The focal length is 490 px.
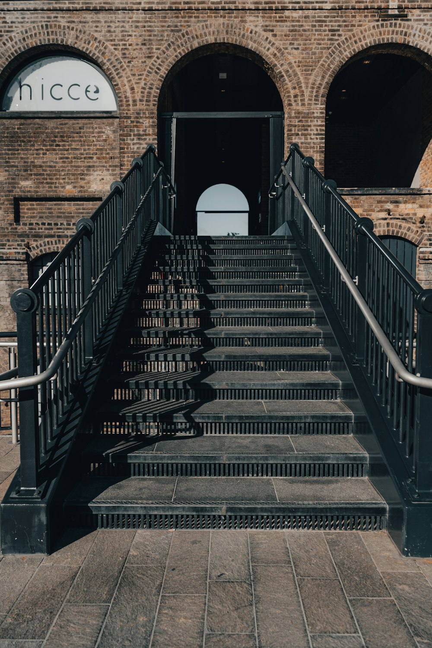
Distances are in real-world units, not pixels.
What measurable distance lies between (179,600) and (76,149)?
9.00 meters

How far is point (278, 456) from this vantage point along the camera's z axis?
339 cm

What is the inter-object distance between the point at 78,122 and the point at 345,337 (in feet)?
24.8

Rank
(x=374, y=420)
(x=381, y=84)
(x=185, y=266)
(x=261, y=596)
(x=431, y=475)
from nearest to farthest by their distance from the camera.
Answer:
(x=261, y=596) → (x=431, y=475) → (x=374, y=420) → (x=185, y=266) → (x=381, y=84)

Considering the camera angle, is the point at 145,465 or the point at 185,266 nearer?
the point at 145,465

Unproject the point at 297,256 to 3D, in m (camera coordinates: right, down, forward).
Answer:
(1.03, -0.85, 6.21)

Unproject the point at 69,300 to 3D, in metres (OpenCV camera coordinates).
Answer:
(-1.07, -0.17, 3.62)

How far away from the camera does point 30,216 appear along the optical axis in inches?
385

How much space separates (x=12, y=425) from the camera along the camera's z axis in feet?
15.9

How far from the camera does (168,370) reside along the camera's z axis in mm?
4668

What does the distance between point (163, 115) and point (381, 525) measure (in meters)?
8.74

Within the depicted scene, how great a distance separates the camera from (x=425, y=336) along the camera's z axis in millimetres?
2881

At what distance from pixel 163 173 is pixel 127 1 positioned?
135 inches

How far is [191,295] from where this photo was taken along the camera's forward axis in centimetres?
543

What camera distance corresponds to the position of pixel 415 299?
3.05 m

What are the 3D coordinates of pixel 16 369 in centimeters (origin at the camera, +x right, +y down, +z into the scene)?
(-166, 38, 409)

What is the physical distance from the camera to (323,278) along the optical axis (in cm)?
541

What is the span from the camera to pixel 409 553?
2.73 m

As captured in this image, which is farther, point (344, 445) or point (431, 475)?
point (344, 445)

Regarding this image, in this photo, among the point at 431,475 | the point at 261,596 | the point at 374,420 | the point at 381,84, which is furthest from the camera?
the point at 381,84

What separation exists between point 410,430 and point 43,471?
7.44ft

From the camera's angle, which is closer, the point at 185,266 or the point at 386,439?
the point at 386,439

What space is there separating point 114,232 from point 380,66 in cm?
1098
